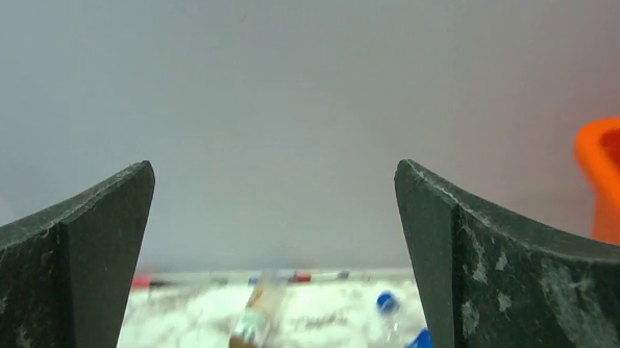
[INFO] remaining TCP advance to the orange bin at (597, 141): 0.132 m
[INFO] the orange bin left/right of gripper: Right
